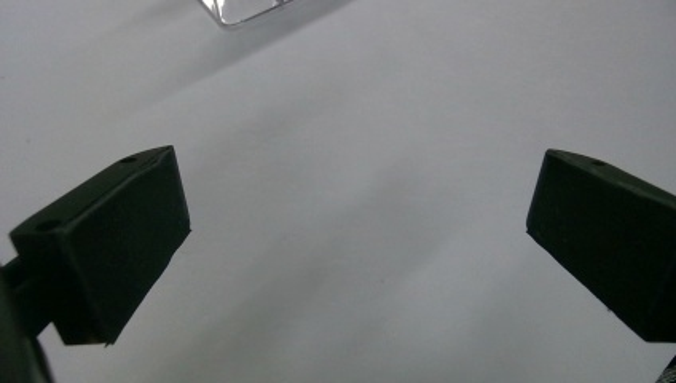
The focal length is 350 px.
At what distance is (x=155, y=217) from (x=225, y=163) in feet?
0.345

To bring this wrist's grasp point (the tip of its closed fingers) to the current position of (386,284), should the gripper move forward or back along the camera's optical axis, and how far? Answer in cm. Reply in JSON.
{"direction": "forward", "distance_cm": 4.8}

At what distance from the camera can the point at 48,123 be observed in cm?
18.2

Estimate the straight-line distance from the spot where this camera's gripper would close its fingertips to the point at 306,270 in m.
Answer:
0.065

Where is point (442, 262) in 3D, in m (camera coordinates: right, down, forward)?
(0.049, 0.033, 0.161)

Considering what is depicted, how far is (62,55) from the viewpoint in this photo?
0.664 ft

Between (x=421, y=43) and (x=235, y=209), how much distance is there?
0.518 feet

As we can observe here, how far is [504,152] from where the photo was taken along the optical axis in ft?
0.624

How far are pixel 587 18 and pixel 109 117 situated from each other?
31.8cm

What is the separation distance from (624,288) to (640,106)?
206mm

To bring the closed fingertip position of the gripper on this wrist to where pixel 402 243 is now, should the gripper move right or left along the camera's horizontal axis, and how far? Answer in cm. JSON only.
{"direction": "right", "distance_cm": 2.6}

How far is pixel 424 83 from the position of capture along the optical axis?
0.209 m

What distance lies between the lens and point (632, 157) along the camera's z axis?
19.4cm

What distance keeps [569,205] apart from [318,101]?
0.147 meters

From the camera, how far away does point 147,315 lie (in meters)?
0.143

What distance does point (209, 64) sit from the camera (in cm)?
20.6

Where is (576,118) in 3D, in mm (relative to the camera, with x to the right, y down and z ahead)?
(141, -43, 204)

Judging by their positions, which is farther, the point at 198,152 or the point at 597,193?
the point at 198,152

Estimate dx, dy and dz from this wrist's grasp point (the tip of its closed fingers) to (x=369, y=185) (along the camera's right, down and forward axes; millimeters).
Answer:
(11, 2, 68)

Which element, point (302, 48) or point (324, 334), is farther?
point (302, 48)

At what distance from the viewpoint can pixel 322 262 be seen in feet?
0.518

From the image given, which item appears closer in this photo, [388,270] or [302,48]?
[388,270]

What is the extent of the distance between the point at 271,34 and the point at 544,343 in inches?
8.80

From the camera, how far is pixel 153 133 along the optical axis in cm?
18.3

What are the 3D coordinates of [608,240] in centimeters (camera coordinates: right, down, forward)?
(5.5, 1.0, 7.0)

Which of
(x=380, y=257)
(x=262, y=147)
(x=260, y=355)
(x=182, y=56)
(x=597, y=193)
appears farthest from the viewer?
(x=182, y=56)

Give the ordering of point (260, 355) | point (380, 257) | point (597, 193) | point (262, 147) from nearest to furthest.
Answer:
point (597, 193) < point (260, 355) < point (380, 257) < point (262, 147)
